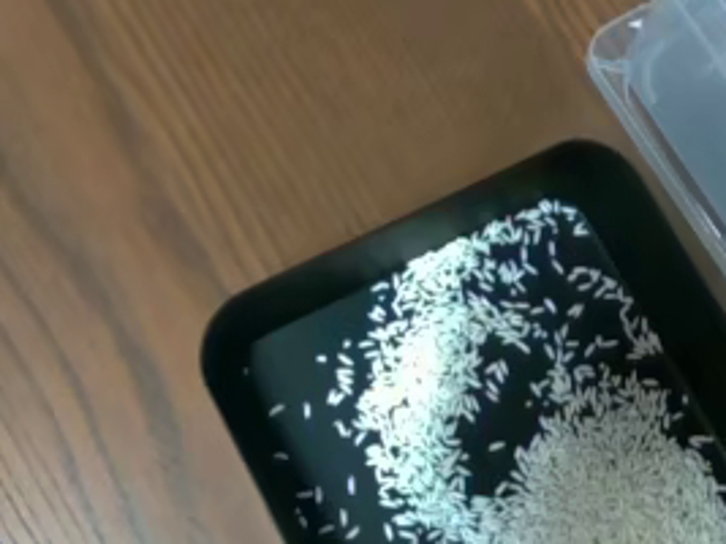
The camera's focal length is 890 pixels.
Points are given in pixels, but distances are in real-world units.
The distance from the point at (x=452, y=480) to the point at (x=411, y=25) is 0.20 m.
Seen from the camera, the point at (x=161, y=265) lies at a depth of 0.36 m.
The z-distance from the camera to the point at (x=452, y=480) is 0.34 m.
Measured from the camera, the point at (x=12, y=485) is 0.33 m away.
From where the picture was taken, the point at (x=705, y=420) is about 0.36 m away.
